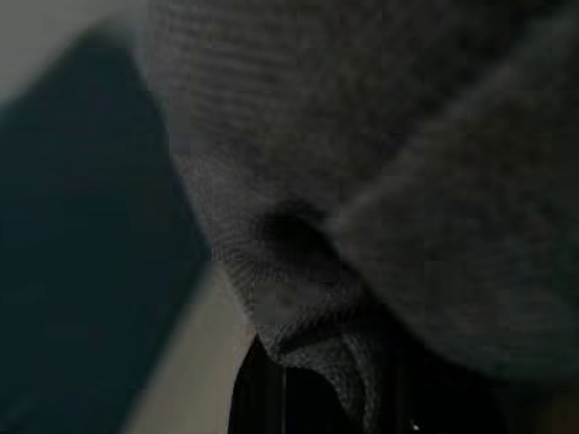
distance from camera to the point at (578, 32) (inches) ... 2.1
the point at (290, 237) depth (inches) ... 2.8
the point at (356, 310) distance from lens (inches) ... 2.7
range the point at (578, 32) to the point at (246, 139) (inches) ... 1.4
